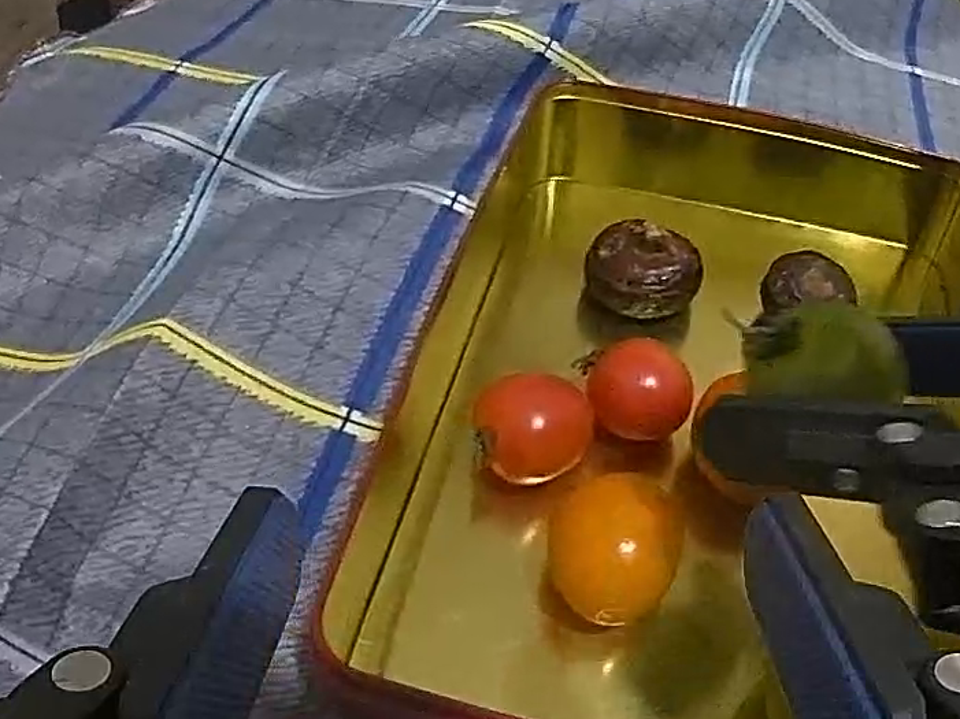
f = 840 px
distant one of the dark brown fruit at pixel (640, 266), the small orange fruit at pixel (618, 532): The dark brown fruit
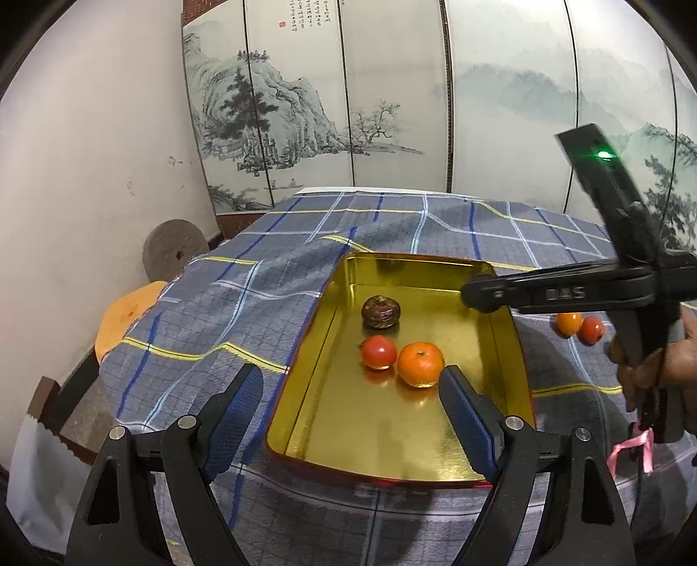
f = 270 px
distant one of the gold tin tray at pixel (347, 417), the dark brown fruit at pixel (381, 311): The dark brown fruit
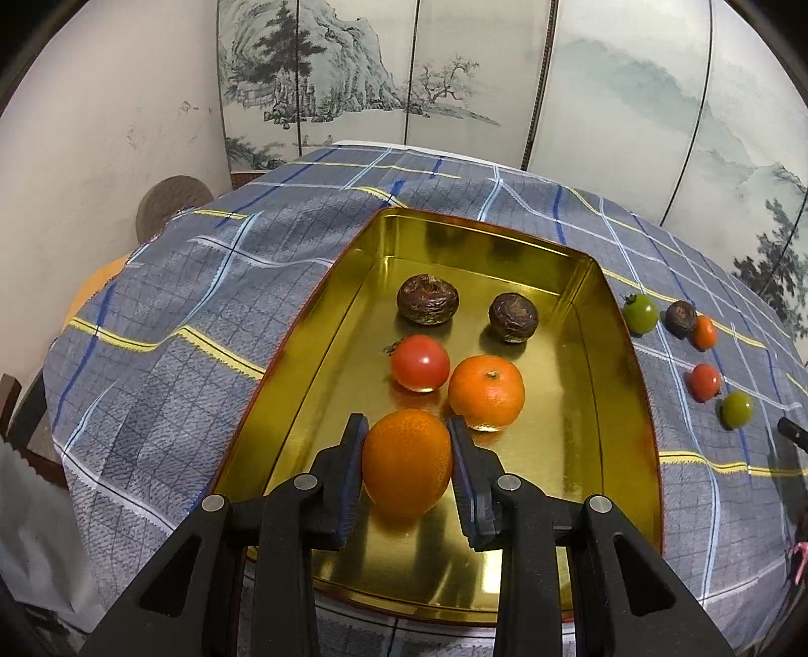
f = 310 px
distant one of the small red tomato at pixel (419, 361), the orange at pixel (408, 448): The small red tomato
